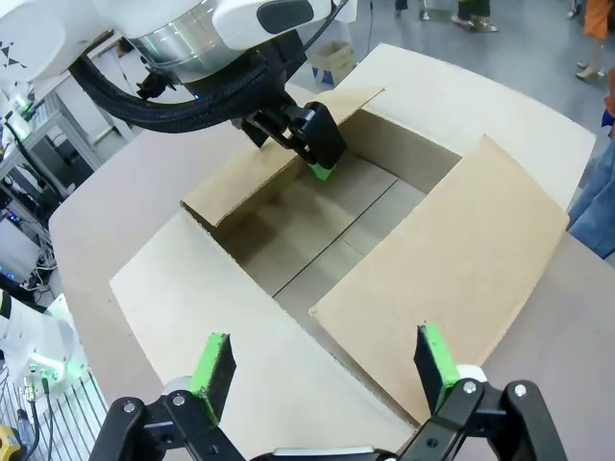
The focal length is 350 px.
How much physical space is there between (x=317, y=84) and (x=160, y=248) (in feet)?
6.080

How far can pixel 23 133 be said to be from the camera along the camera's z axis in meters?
1.317

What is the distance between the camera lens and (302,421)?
0.242m

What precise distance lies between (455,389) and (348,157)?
17.75 inches

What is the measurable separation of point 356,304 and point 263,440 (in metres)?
0.130

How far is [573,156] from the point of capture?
11.63 inches

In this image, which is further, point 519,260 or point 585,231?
point 585,231

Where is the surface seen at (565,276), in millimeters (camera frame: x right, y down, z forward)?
(313, 45, 342)

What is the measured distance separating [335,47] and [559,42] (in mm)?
1806

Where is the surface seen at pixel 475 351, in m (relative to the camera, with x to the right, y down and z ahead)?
(0.124, 0.083, 0.230)

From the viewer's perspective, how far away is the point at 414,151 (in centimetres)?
40.6

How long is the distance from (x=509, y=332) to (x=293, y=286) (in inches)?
10.12

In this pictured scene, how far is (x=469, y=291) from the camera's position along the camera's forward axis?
0.246 metres

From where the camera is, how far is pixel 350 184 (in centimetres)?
48.2

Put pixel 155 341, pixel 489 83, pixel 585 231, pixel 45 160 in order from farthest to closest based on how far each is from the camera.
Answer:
pixel 45 160
pixel 585 231
pixel 489 83
pixel 155 341

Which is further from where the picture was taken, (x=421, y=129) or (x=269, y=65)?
(x=421, y=129)

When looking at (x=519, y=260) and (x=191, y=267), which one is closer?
(x=519, y=260)

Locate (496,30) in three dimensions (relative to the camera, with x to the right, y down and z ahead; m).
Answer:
(1.441, -1.604, 2.057)

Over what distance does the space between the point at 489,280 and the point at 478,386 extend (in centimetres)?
18.1

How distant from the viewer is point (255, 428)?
0.807ft

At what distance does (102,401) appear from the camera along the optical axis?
52.1cm

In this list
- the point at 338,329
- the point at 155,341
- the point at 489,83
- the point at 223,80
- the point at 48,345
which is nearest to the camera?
the point at 223,80

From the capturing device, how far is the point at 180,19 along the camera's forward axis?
16.1 cm
